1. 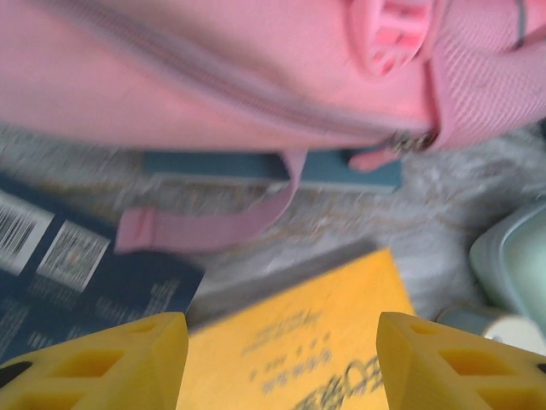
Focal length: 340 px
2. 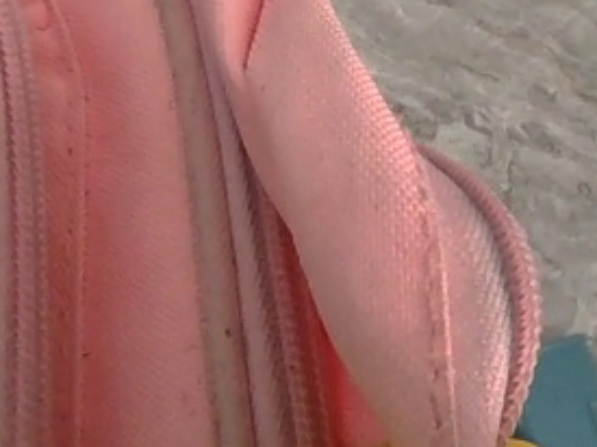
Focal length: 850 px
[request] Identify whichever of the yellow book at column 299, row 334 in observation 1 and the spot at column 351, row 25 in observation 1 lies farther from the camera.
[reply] The yellow book at column 299, row 334 in observation 1
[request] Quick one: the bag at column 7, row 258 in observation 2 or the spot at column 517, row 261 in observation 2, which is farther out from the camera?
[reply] The bag at column 7, row 258 in observation 2
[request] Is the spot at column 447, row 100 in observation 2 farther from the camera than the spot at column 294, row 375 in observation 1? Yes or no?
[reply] Yes
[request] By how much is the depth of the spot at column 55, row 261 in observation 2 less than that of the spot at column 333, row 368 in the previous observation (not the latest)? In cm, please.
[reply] 4.6 cm
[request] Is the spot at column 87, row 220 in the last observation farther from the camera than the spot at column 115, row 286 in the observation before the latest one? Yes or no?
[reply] No
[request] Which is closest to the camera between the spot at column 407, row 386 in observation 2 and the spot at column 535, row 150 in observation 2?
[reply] The spot at column 407, row 386 in observation 2
